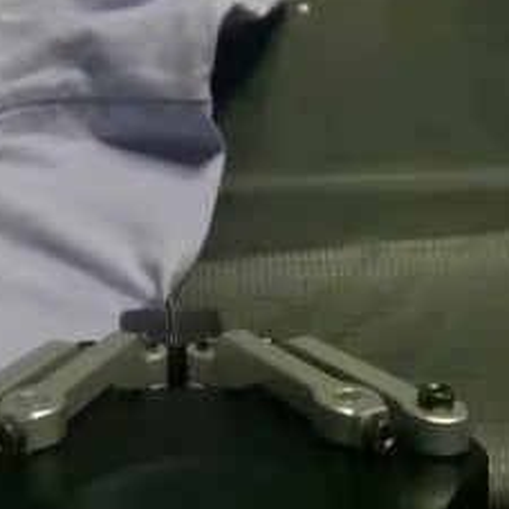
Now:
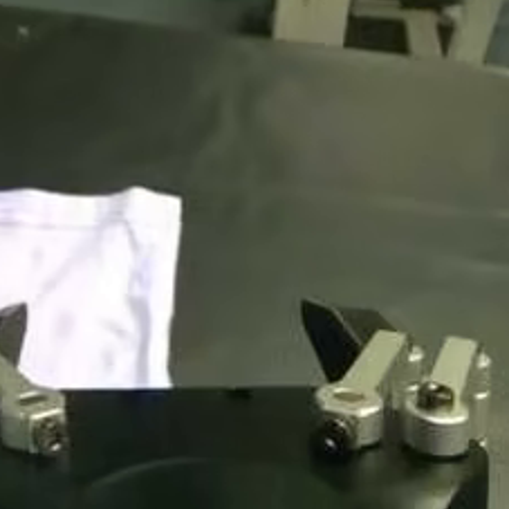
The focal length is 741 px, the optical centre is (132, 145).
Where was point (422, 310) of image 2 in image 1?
out of view
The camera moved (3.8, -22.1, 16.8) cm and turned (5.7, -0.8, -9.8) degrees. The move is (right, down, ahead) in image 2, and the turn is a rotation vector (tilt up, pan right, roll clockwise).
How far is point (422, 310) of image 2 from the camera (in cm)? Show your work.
Same point in image 1: out of view, so can't triangulate
Depth ~ 29.7 cm
